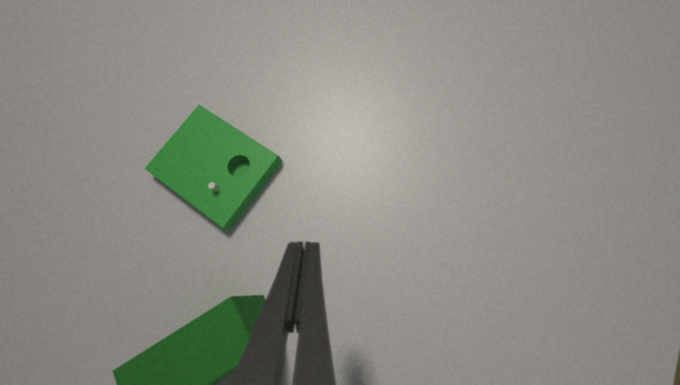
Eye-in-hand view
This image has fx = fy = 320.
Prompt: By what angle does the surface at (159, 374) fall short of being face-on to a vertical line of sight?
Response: 0°

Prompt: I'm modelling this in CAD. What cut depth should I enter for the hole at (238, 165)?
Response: 0.3 inches

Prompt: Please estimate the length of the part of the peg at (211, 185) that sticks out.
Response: 0.3 inches

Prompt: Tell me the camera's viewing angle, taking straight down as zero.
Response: 18°

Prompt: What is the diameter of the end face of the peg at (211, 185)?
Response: 0.2 inches

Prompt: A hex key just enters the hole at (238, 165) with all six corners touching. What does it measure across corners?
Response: 0.6 inches

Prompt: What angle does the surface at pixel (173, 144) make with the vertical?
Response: 90°

